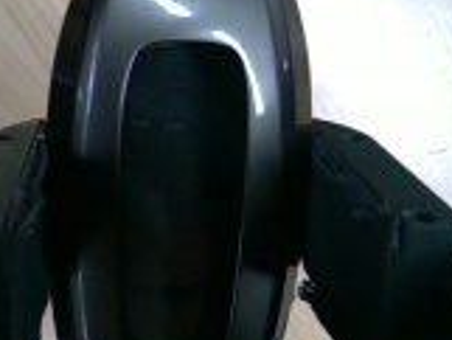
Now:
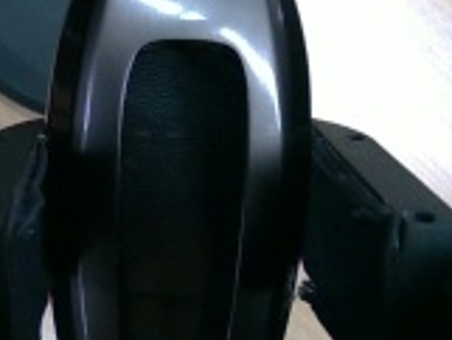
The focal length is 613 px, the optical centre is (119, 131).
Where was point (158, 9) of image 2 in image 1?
moved
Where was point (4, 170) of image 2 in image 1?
on the gripper
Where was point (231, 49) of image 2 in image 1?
moved
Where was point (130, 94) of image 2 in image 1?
moved
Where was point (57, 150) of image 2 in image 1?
on the gripper
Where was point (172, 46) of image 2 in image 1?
moved
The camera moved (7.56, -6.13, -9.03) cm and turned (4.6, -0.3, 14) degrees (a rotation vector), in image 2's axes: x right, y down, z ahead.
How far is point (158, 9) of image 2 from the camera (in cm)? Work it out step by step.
Same point in image 1: it moved, so can't triangulate
Estimated depth ≈ 8.6 cm
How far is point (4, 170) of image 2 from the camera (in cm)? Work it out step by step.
Same point in image 1: it moves with the camera, so can't triangulate
Estimated depth ≈ 8.5 cm
